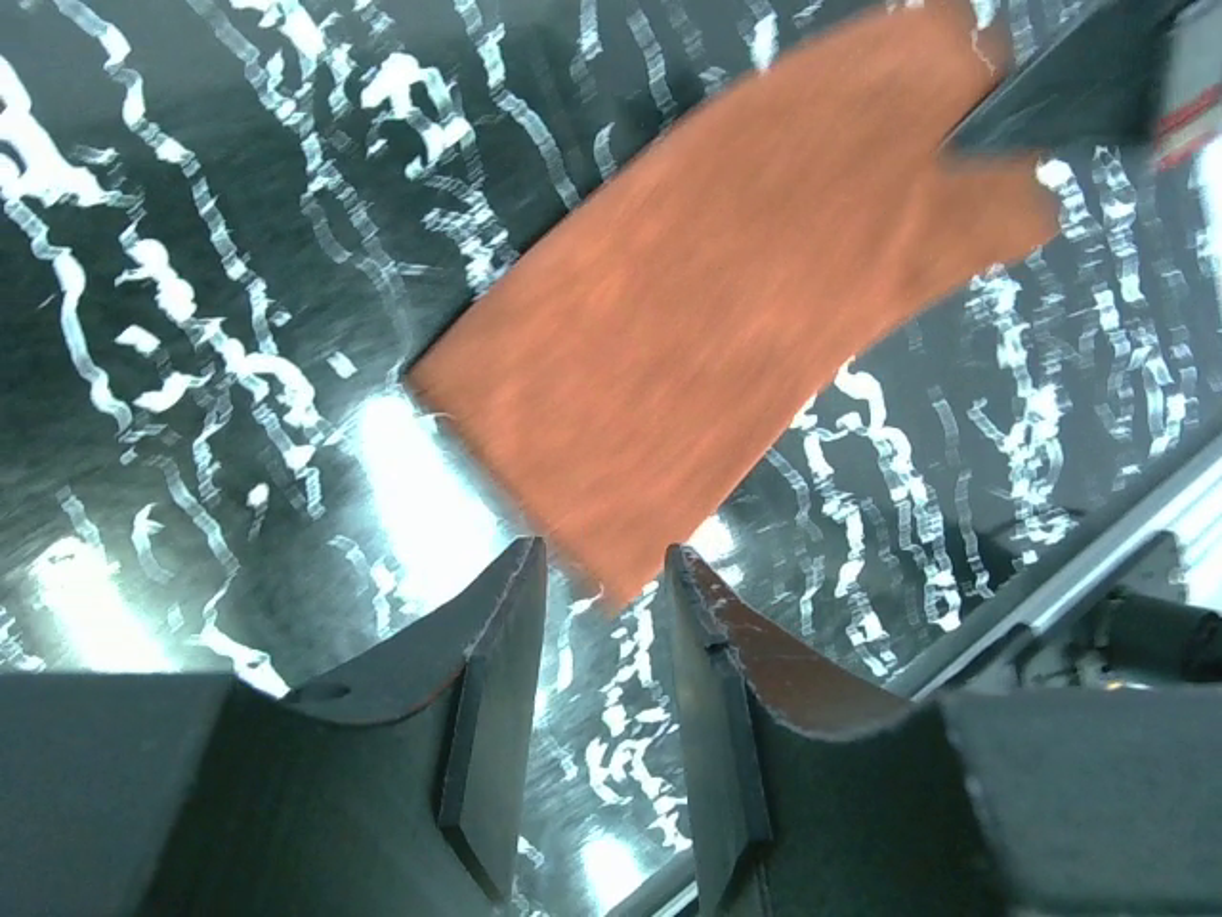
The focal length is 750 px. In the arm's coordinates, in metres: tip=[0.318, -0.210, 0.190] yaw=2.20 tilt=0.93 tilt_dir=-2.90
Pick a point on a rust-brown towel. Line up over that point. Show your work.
Rust-brown towel: pixel (655, 342)
Spot straight below the gripper: (408, 498)
Error right in the image ≈ 0.106 m
Error up in the image ≈ 0.070 m
Image right, in the arm's axes = (cos(yaw), sin(yaw)) = (cos(2.20), sin(2.20)) = (-0.589, 0.808)
Image up, in the arm's axes = (-sin(yaw), cos(yaw)) = (-0.808, -0.589)
Move = error right × image right + error up × image up = 0.106 × (-0.589, 0.808) + 0.070 × (-0.808, -0.589) = (-0.119, 0.044) m
Target = tip + move = (0.318, -0.210) + (-0.119, 0.044) = (0.199, -0.166) m
Distance to move = √((-0.119)² + 0.044²) = 0.127 m
Lined up before moving (within 0.02 m)? 0.127 ≥ 0.02, so no
